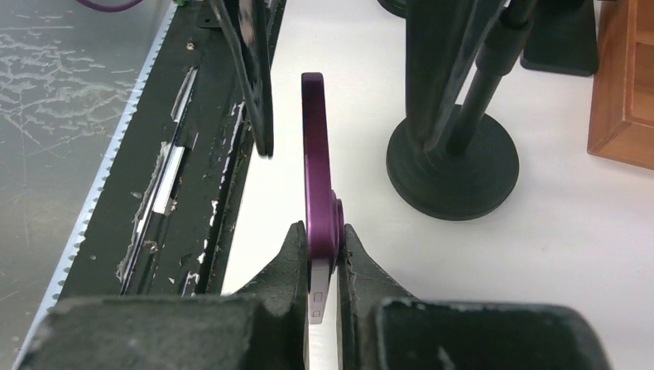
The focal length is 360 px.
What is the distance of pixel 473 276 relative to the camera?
0.900 ft

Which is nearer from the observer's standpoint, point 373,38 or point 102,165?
point 102,165

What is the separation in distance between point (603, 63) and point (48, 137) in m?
0.553

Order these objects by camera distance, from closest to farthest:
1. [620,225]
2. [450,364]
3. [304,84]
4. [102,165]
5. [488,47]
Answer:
[450,364]
[304,84]
[488,47]
[620,225]
[102,165]

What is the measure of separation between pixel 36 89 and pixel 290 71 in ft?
0.934

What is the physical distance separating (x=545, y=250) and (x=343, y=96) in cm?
22.7

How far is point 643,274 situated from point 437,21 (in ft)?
0.945

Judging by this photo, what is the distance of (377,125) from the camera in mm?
345

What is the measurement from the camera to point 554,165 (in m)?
0.311

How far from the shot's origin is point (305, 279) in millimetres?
91

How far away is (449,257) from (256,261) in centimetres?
15.7

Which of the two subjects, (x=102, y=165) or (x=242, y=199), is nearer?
(x=242, y=199)

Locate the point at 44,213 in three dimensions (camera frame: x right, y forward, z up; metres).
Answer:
(-0.259, 0.327, -0.027)

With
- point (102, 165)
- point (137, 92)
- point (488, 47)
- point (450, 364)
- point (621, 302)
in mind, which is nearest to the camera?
point (450, 364)

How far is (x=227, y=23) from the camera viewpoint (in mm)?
86

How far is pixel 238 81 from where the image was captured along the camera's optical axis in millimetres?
382

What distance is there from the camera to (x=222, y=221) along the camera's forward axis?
31.3cm

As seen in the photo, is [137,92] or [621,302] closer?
[621,302]

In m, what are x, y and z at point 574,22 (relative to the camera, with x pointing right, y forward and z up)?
(0.260, 0.373, 0.170)

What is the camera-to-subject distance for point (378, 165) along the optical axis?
1.066 ft

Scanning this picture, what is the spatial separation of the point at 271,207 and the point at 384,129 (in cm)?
12.9

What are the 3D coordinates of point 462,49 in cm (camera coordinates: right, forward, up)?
(3.6, 9.6, 3.6)

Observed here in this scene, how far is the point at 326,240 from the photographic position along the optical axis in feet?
0.319
